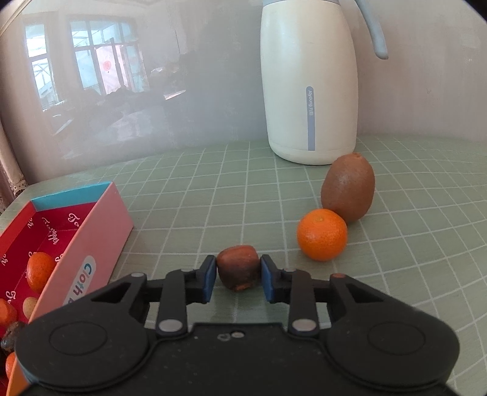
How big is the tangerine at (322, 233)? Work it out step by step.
True span ≈ 3.8 cm
Endpoints: (322, 208), (322, 261)
Span in pixels = 261 - 208 = 53 px
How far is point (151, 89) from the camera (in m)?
0.347
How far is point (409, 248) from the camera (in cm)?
15.0
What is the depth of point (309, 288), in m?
0.078
